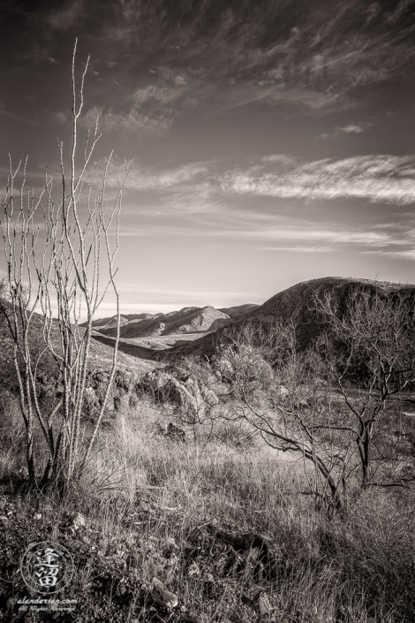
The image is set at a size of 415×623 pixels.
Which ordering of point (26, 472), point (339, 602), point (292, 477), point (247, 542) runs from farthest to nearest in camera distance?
point (292, 477), point (26, 472), point (247, 542), point (339, 602)

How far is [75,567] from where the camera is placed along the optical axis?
1585 mm

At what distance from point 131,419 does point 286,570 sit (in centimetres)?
559

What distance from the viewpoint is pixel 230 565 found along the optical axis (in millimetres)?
2127

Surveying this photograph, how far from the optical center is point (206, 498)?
341 cm

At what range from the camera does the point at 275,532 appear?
2.80 metres

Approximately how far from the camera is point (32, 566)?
1.52m

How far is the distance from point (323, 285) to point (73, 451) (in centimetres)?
2516

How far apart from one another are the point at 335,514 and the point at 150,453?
9.46 ft

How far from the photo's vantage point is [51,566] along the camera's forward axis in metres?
1.55

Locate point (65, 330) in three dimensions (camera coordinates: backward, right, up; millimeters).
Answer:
(-2525, -1187, -155)

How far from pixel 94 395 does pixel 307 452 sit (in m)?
4.73

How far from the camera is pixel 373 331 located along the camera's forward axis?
5211 millimetres

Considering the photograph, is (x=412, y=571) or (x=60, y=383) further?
(x=60, y=383)

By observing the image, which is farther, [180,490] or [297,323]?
[297,323]

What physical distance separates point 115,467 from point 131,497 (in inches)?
52.9

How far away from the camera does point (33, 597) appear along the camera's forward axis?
53.7 inches

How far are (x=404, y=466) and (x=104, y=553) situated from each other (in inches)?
268

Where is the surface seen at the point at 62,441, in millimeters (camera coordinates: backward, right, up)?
(-2469, -1189, -1063)

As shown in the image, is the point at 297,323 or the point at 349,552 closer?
the point at 349,552

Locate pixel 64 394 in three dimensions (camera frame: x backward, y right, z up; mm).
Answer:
(-2465, -1173, -679)

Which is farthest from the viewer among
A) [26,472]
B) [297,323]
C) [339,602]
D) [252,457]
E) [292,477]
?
[297,323]

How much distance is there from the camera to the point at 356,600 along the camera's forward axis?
6.73 ft
